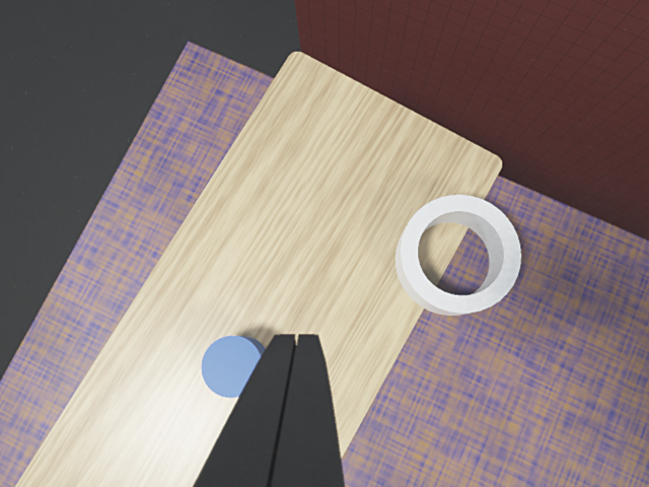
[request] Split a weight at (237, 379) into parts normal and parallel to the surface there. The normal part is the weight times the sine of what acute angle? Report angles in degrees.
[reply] 90 degrees
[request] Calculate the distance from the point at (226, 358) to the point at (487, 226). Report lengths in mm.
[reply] 260 mm
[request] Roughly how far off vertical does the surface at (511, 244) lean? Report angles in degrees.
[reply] 90 degrees
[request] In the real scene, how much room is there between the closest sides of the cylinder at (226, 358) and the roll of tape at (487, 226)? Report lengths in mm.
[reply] 144 mm
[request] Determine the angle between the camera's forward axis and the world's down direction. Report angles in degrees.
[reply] 10 degrees
